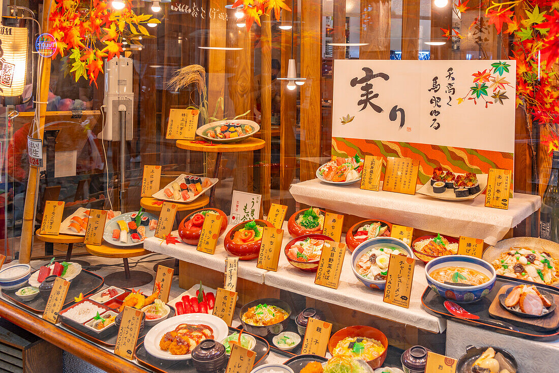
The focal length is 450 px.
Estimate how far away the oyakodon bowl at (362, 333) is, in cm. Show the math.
Edge pixels: (331, 336), (386, 355)
True size ≈ 28.0 cm
Size in pixels = √((386 − 331)² + (355 − 336)²) = 58 px
Depth = focal length × true size ÷ size in pixels = 450 × 28.0 ÷ 58 = 217.2 cm
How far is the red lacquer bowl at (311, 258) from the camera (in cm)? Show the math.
Edge pixels: (321, 234), (300, 269)
True size ≈ 20.5 cm
Size in pixels = √((321 − 300)² + (269 − 234)²) = 41 px
Depth = focal length × true size ÷ size in pixels = 450 × 20.5 ÷ 41 = 225.0 cm
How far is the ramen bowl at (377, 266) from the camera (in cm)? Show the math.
Edge pixels: (399, 240), (359, 280)
True size ≈ 28.4 cm
Size in pixels = √((399 − 359)² + (280 − 240)²) = 57 px
Depth = focal length × true size ÷ size in pixels = 450 × 28.4 ÷ 57 = 224.2 cm
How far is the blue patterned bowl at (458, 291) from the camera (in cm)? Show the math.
Edge pixels: (425, 272), (495, 280)
True size ≈ 29.1 cm
Size in pixels = √((495 − 425)² + (280 − 272)²) = 70 px
Depth = focal length × true size ÷ size in pixels = 450 × 29.1 ÷ 70 = 187.1 cm
